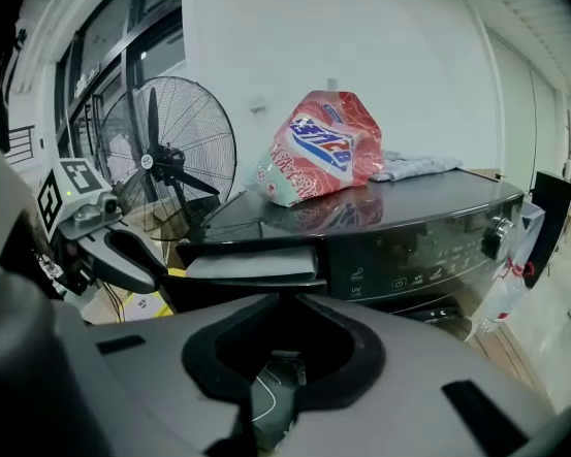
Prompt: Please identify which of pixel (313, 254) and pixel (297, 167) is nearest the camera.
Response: Pixel (313, 254) is nearer.

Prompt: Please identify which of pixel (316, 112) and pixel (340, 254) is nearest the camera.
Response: Pixel (340, 254) is nearer.

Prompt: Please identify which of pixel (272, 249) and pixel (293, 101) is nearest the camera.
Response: Pixel (272, 249) is nearer.

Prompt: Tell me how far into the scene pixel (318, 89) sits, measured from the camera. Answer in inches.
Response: I'd say 25.0 inches.

